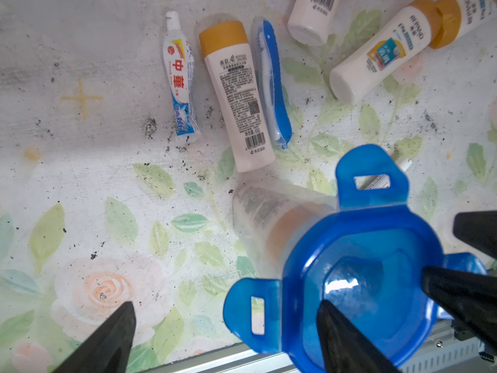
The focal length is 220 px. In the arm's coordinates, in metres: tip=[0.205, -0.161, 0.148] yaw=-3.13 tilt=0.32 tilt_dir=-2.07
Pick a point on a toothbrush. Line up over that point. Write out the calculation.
Toothbrush: at (268, 80)
Where the gripper would land: (228, 315)
Error right in the picture: about 0.058 m
Error up in the picture: about 0.123 m
Picture right, in the arm's axes = (cos(yaw), sin(yaw)) = (cos(-3.13), sin(-3.13)) = (-1.000, -0.012)
Picture up, in the arm's axes = (-sin(yaw), cos(yaw)) = (0.012, -1.000)
Move = error right * picture right + error up * picture up = 0.058 * (-1.000, -0.012) + 0.123 * (0.012, -1.000) = (-0.057, -0.124) m
Target = tip + move = (0.205, -0.161) + (-0.057, -0.124) = (0.148, -0.285) m
Distance to move = sqrt((-0.057)^2 + (-0.124)^2) = 0.136 m
Lined up before moving (within 0.02 m)? 0.136 >= 0.02, so no
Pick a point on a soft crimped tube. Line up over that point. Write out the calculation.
Soft crimped tube: at (180, 79)
Where the gripper would land: (228, 315)
Error right in the picture: about -0.022 m
Error up in the picture: about 0.119 m
Picture right, in the arm's axes = (cos(yaw), sin(yaw)) = (cos(-3.13), sin(-3.13)) = (-1.000, -0.012)
Picture up, in the arm's axes = (-sin(yaw), cos(yaw)) = (0.012, -1.000)
Move = error right * picture right + error up * picture up = -0.022 * (-1.000, -0.012) + 0.119 * (0.012, -1.000) = (0.023, -0.119) m
Target = tip + move = (0.205, -0.161) + (0.023, -0.119) = (0.228, -0.280) m
Distance to move = sqrt(0.023^2 + (-0.119)^2) = 0.121 m
Lined up before moving (within 0.02 m)? 0.121 >= 0.02, so no
